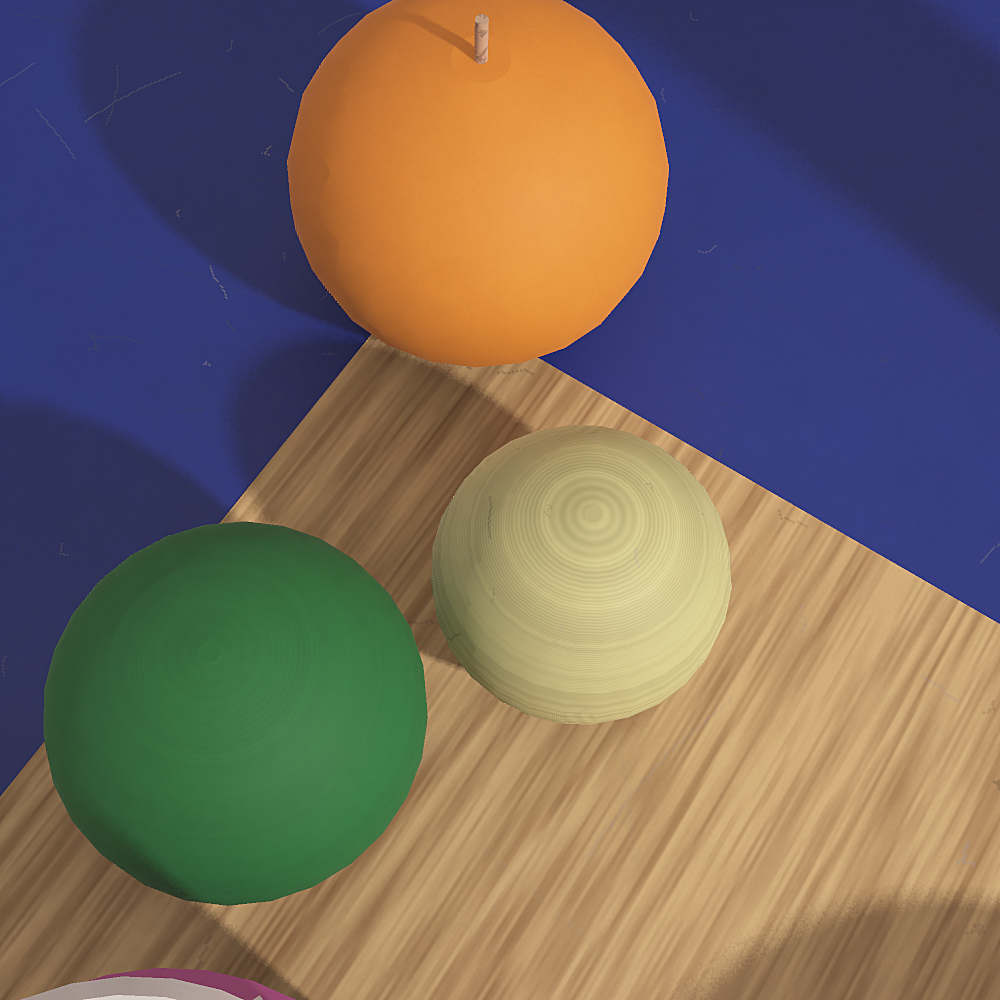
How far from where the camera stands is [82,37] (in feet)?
1.161

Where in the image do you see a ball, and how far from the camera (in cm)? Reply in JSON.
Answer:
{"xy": [235, 713], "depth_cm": 21.8}

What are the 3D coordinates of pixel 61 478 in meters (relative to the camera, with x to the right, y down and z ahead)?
(-0.095, -0.005, 0.305)

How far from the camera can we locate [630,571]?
24.1 centimetres

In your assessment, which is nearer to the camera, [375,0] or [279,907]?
[279,907]

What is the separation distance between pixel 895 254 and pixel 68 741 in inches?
8.58

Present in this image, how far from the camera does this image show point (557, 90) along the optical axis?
26.2 cm

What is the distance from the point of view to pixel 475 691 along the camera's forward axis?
28.8 centimetres

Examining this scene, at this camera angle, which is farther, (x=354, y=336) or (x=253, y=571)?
(x=354, y=336)

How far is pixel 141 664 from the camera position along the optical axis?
22.1 centimetres

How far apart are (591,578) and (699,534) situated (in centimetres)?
2.3

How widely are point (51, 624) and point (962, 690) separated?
188 millimetres

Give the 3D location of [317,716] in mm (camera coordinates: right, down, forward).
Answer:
(-29, 34, 222)

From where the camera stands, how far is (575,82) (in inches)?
10.39

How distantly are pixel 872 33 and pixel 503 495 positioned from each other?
0.621 ft

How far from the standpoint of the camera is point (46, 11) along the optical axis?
357 millimetres

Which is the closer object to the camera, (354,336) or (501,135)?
(501,135)

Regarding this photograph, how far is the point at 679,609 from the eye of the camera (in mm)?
245
